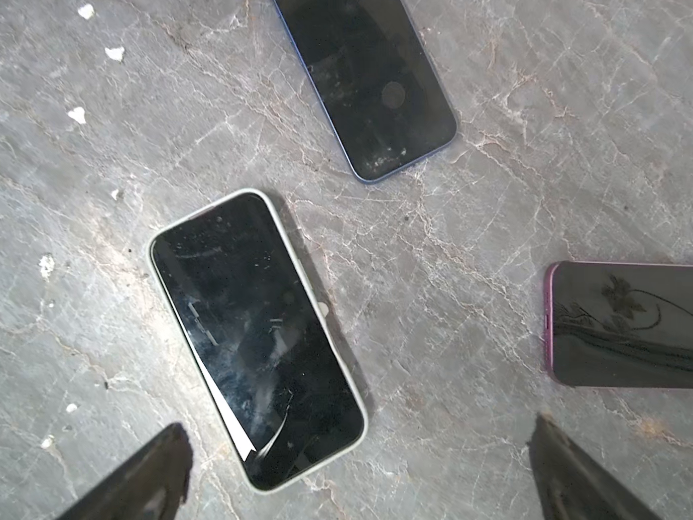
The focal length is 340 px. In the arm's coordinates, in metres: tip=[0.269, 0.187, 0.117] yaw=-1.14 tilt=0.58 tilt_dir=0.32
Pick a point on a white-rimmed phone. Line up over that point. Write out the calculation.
White-rimmed phone: pixel (228, 271)
Spot straight below the gripper: (340, 364)
Error right in the image ~ -0.063 m
Error up in the image ~ 0.050 m
Image right, in the arm's axes = (cos(yaw), sin(yaw)) = (cos(-1.14), sin(-1.14)) = (0.418, -0.909)
Image up, in the arm's axes = (-sin(yaw), cos(yaw)) = (0.909, 0.418)
Move = error right * image right + error up * image up = -0.063 * (0.418, -0.909) + 0.050 * (0.909, 0.418) = (0.019, 0.078) m
Target = tip + move = (0.269, 0.187) + (0.019, 0.078) = (0.288, 0.265) m
Length of the move = sqrt(0.019**2 + 0.078**2) = 0.080 m
Lined up to begin with (within 0.02 m)? 0.080 >= 0.02, so no
